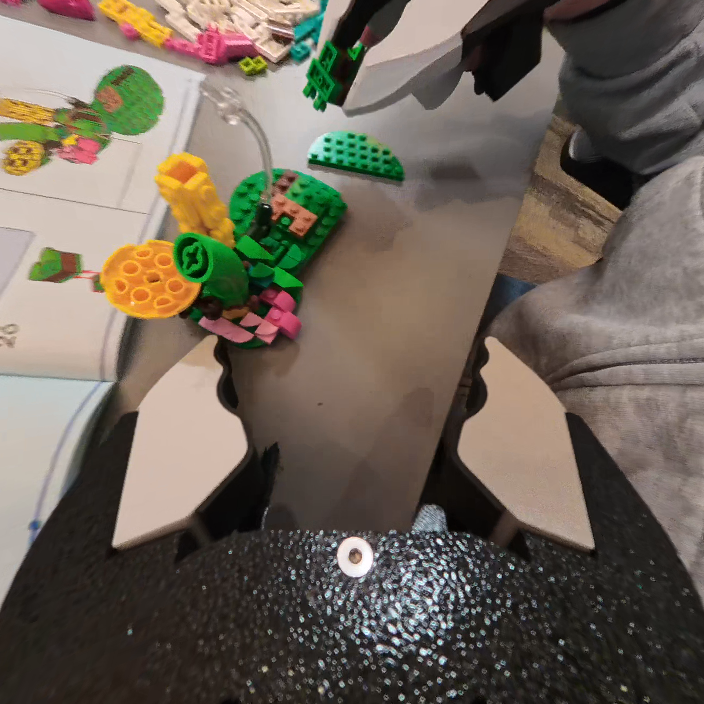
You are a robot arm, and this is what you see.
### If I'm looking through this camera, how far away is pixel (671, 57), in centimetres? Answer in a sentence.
Along the camera's viewing axis, pixel (671, 57) is 17.0 cm out.

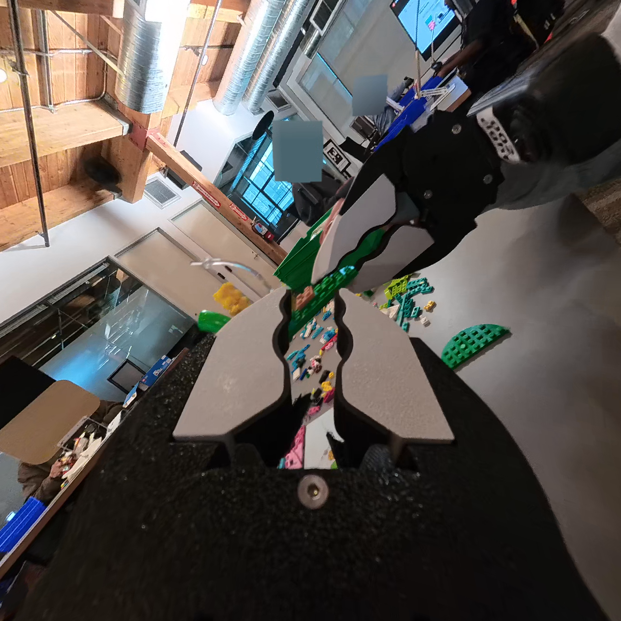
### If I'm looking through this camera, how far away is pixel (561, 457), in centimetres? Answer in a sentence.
Along the camera's viewing axis, pixel (561, 457) is 14.9 cm out.

